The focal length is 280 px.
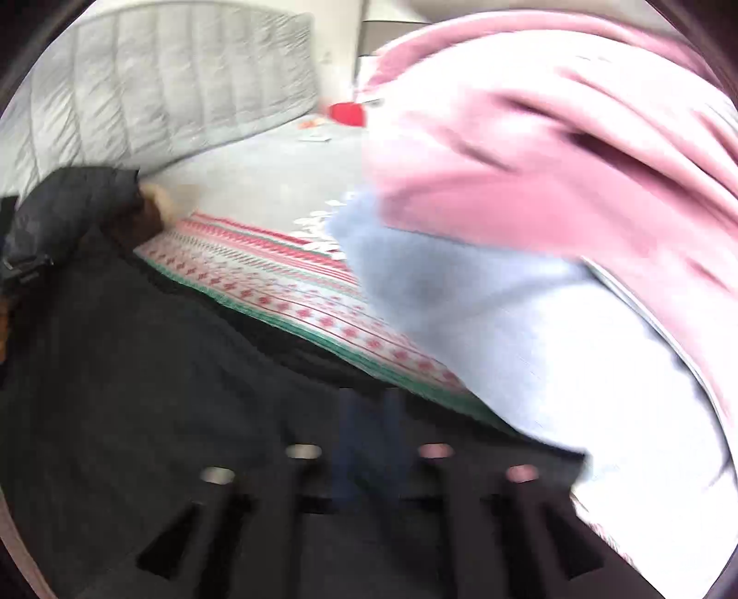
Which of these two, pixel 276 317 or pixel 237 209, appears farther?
pixel 237 209

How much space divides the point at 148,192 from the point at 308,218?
32.9cm

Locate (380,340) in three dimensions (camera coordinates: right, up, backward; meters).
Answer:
(0.009, -0.019, -0.273)

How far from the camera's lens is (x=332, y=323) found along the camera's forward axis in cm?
28.3

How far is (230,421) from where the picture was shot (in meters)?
0.15

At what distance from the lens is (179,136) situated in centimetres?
63.1

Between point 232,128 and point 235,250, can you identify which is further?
point 232,128

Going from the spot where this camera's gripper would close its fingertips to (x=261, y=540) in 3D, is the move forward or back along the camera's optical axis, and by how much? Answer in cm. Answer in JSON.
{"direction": "back", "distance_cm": 9.0}

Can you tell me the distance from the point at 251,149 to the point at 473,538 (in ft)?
3.08

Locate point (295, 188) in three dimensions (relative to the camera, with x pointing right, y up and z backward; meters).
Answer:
(-0.146, 0.255, -0.494)

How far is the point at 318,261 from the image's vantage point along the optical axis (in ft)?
1.13

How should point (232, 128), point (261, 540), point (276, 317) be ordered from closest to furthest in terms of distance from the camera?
point (261, 540), point (276, 317), point (232, 128)

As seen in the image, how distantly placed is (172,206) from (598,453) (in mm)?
720

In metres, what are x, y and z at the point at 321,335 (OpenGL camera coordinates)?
(-0.047, -0.015, -0.270)

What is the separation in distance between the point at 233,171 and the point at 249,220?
29.4 centimetres

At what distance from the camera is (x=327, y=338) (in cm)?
26.8

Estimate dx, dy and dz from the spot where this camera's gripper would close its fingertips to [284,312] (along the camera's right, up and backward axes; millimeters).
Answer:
(-90, 45, -155)

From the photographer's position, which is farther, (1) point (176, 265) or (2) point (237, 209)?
(2) point (237, 209)

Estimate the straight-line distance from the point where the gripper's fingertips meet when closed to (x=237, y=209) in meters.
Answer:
0.45

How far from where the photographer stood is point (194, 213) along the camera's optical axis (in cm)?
42.3

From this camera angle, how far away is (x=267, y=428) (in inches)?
5.97

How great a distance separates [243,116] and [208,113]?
0.552 ft

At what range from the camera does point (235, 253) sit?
1.144ft

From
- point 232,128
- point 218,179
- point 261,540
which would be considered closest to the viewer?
point 261,540

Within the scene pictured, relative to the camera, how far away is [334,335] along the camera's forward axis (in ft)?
0.89

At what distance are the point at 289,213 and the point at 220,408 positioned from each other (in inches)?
14.02

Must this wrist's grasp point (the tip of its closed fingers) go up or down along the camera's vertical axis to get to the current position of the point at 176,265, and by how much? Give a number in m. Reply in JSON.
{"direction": "up", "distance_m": 0.113}
